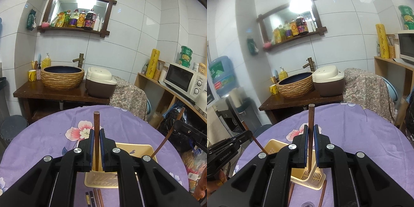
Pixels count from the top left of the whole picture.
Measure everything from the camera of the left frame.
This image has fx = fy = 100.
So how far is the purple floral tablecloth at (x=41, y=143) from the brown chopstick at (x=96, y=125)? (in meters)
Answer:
Around 0.301 meters.
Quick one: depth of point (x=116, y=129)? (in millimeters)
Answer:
442 millimeters.
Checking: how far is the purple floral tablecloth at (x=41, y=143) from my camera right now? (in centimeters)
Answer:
Roughly 28.1 centimeters from the viewpoint.
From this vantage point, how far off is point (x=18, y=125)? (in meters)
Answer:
0.560 meters, roughly.
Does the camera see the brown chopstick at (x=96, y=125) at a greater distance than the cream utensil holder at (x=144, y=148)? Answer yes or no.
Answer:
no
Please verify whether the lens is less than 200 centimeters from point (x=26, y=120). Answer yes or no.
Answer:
yes
